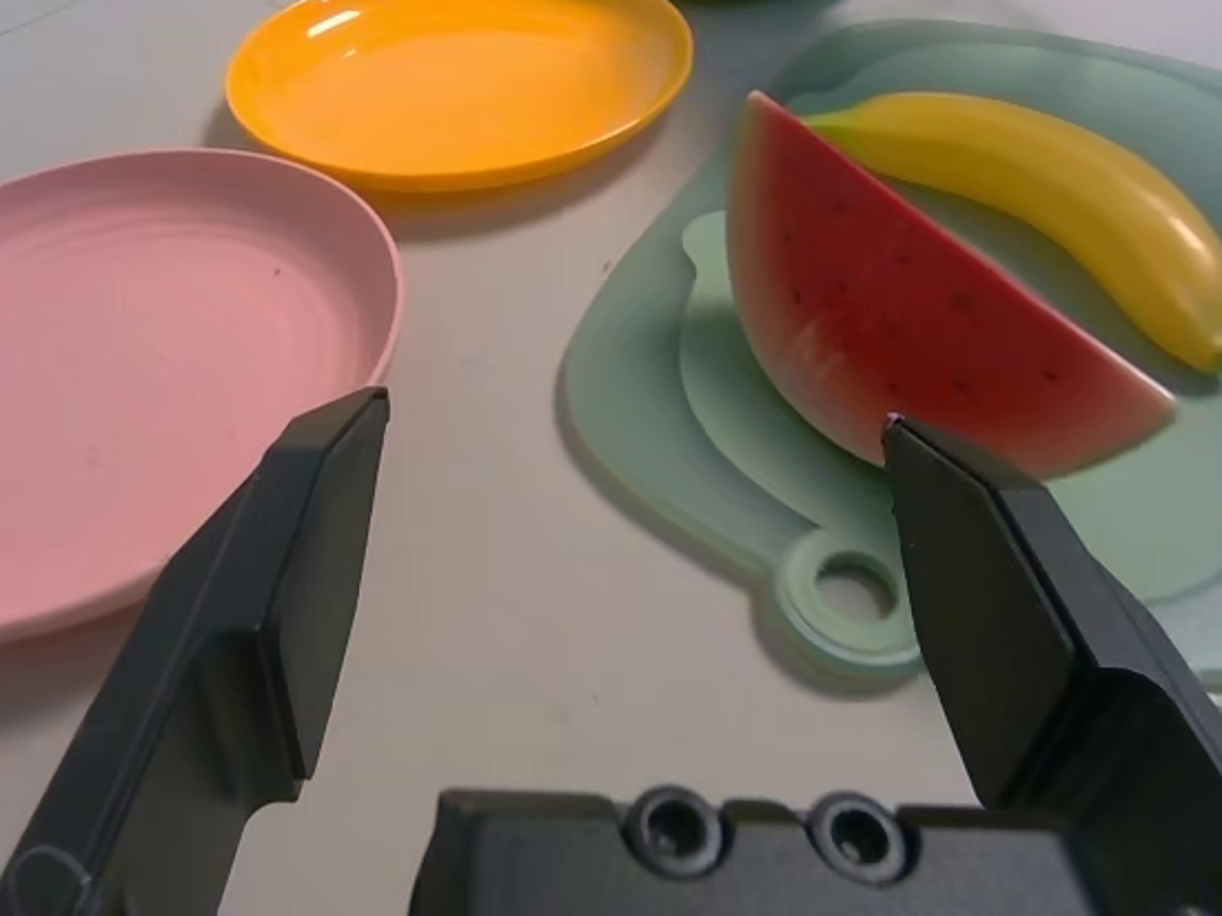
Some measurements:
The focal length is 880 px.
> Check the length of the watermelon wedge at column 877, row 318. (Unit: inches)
4.4 inches or so.
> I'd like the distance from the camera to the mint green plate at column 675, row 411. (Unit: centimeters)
It's 25.8 centimeters away.
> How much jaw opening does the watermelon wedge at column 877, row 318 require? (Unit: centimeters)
I'd say 6.0 centimeters.
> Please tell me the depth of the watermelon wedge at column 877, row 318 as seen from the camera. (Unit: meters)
I'd say 0.220 meters.
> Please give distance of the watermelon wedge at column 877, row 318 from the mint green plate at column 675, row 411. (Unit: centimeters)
They're about 6.5 centimeters apart.
